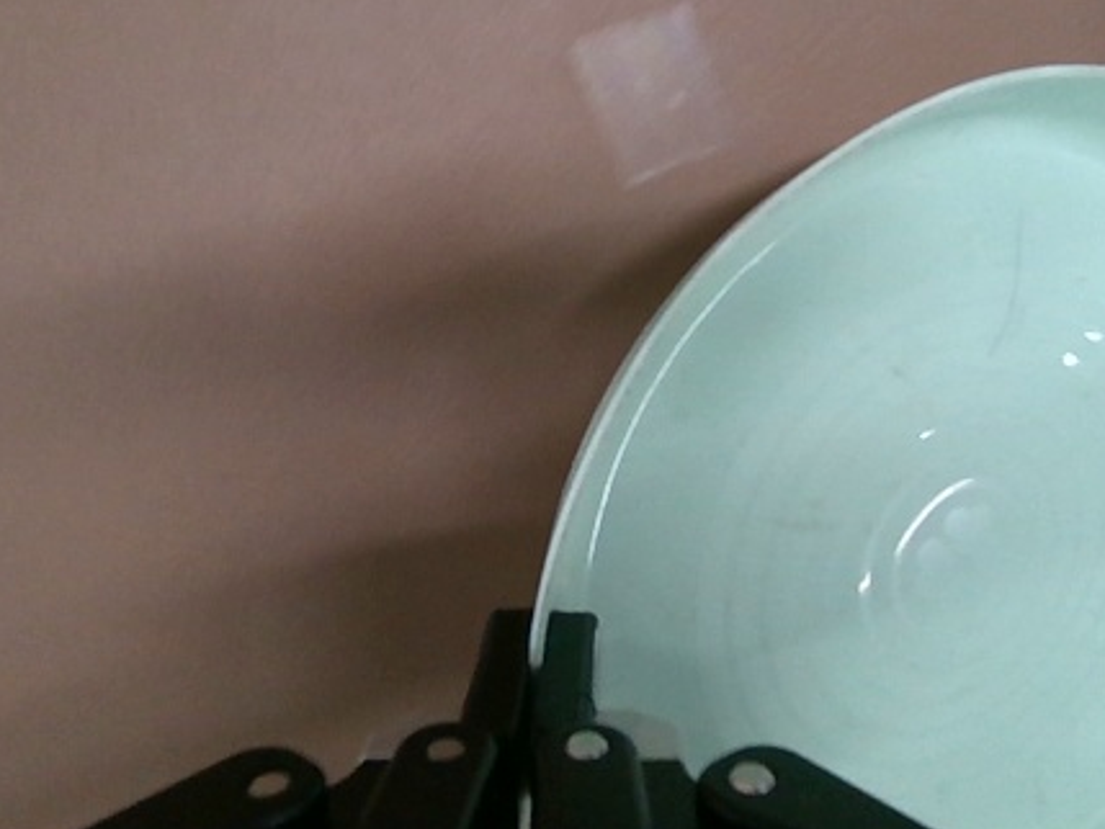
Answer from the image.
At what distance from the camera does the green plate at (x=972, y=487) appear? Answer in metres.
~0.168 metres.

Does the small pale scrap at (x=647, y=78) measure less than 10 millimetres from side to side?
Nope.

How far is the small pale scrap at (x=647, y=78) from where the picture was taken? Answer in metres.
~0.194 metres.

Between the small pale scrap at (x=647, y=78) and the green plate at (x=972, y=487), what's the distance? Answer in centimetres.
~9.6 centimetres.

